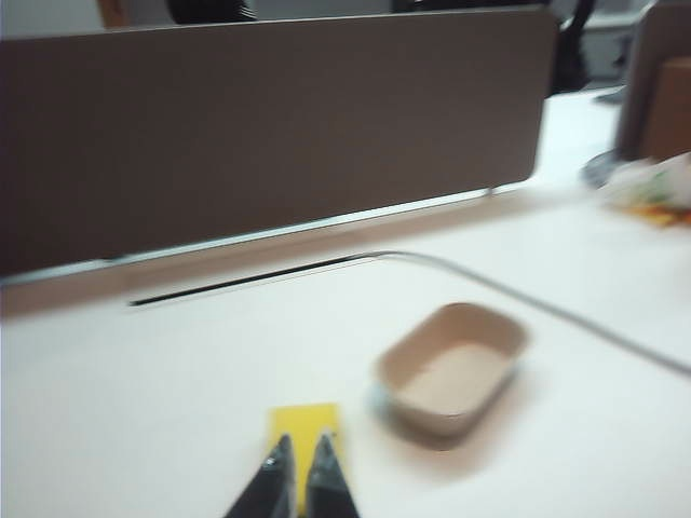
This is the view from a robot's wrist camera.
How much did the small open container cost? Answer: The photo doesn't show what it cost, so I can't tell.
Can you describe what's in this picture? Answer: A dark gripper is positioned over a yellow rectangular object on a white table, with a small tan open container, a long dark cable and a brown divider panel nearby.
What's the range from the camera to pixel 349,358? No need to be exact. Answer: 23 in
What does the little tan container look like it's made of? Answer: Cardboard or molded paper, it seems.
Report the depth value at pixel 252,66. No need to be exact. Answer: 28 in
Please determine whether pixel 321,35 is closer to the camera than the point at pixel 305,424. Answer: no
